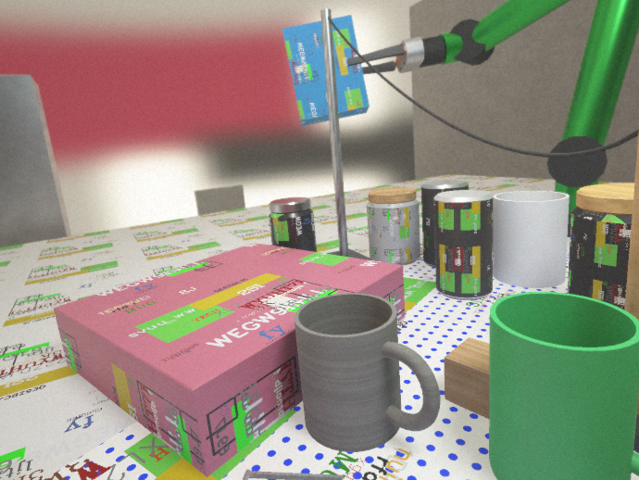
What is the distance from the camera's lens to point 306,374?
0.269m

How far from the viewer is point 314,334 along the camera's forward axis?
0.831 ft

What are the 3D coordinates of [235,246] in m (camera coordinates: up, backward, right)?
(-0.014, -0.822, -0.171)

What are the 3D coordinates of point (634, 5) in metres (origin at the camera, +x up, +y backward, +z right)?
(0.348, -0.582, 0.467)

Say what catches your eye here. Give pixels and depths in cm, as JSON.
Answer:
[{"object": "hex key", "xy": [283, 477], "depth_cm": 24.9}, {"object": "box", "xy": [313, 70], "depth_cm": 86.0}, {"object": "mug", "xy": [530, 238], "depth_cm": 47.9}, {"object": "jar", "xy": [394, 225], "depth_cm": 59.4}]

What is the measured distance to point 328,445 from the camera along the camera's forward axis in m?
0.271

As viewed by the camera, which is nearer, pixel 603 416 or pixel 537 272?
pixel 603 416

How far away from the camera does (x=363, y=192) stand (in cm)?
142.9

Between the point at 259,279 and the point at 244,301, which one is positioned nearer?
the point at 244,301

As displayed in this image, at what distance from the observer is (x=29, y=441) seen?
1.008ft

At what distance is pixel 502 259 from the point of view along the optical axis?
511 millimetres

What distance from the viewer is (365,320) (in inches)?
12.29

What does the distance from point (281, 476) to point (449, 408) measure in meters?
0.130

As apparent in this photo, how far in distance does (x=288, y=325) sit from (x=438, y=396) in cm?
12.2

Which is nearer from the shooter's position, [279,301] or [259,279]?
[279,301]

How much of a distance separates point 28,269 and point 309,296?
0.703 metres

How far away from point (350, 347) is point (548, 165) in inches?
23.71

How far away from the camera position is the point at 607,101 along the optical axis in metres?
0.629
